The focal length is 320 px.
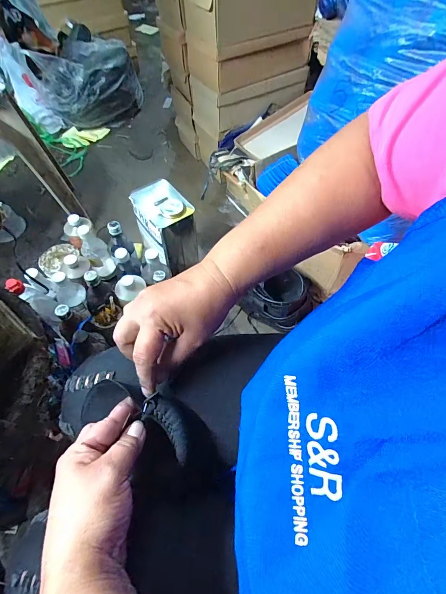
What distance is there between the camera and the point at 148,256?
0.75 m

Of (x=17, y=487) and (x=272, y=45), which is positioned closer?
(x=17, y=487)

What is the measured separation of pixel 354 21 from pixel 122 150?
0.95m

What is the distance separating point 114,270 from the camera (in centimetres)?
92.4

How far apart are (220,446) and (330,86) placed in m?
0.74

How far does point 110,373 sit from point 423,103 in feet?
1.14

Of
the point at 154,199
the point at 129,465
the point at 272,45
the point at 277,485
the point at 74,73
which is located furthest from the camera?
the point at 74,73

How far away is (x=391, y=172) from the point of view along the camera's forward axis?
256 mm

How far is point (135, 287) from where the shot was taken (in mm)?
759

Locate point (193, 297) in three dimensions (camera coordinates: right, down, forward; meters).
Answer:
(-0.026, 0.001, 0.278)

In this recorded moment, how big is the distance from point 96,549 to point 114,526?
0.01 metres

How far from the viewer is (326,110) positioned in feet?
2.34

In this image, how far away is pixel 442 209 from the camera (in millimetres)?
179

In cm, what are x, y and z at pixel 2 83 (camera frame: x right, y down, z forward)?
(-47.9, -46.2, 69.4)

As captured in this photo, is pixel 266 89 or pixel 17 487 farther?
pixel 266 89

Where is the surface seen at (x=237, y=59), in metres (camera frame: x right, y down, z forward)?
(0.037, -0.621, 0.852)

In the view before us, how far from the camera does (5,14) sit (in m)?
0.62

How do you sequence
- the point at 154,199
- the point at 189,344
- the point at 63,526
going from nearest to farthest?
the point at 63,526, the point at 189,344, the point at 154,199

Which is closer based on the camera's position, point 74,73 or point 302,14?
point 302,14

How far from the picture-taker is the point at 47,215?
102.7cm

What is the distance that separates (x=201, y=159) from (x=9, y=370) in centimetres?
98.2

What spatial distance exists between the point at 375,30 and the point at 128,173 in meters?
0.95

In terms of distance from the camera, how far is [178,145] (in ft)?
4.38
